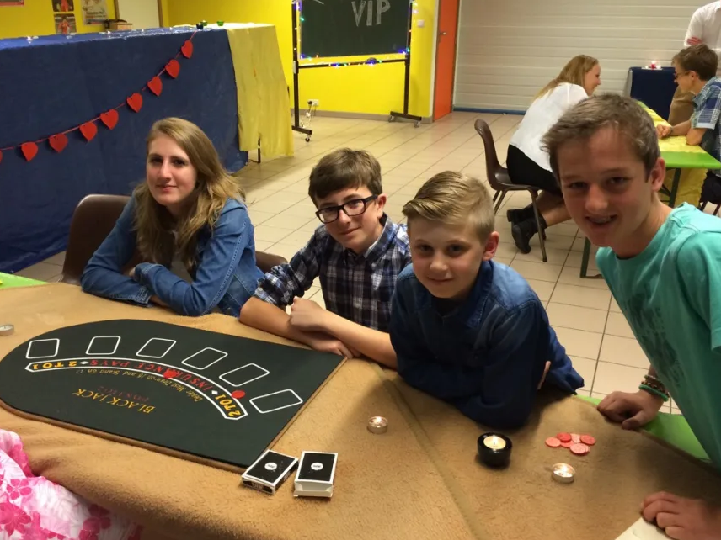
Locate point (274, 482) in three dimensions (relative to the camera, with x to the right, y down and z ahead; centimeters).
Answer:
(-15, 37, 113)

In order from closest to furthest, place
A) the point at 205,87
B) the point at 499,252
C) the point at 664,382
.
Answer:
the point at 664,382 → the point at 499,252 → the point at 205,87

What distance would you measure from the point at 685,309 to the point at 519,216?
3674mm

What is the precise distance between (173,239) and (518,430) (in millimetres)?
1349

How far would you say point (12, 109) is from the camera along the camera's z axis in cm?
387

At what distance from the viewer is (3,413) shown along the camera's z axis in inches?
53.6

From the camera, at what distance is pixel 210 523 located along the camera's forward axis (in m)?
1.08

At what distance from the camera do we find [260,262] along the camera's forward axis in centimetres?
233

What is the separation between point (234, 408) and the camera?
1351 millimetres

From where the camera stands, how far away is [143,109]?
4947mm

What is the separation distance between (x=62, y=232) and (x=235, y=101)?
7.60 feet

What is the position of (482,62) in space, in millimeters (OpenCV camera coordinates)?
(1716, -2934, 9398)

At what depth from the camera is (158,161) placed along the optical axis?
2071mm

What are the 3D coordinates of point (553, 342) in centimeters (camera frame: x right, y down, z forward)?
(42, 16, 145)

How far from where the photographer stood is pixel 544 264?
4.31 m

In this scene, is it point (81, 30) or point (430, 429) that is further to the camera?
point (81, 30)

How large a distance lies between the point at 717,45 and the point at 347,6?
388 centimetres

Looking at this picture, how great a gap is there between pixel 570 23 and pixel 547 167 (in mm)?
5349

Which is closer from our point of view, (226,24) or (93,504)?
(93,504)

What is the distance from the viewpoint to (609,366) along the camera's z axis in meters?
3.03

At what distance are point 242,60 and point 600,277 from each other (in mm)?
3826

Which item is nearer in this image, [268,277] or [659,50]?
[268,277]

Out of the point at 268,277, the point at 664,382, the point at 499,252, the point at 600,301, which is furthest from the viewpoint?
the point at 499,252
